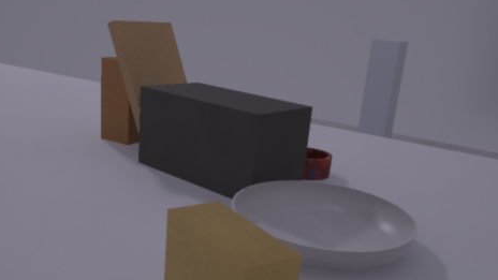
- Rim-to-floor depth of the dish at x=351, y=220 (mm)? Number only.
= 18
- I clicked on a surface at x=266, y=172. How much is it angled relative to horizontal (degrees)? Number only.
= 90
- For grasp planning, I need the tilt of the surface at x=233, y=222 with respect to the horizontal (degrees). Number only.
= 0
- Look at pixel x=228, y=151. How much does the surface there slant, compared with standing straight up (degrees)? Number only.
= 0
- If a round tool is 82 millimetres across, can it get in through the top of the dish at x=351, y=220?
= yes
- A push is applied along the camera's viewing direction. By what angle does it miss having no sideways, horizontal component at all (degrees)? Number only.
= 76
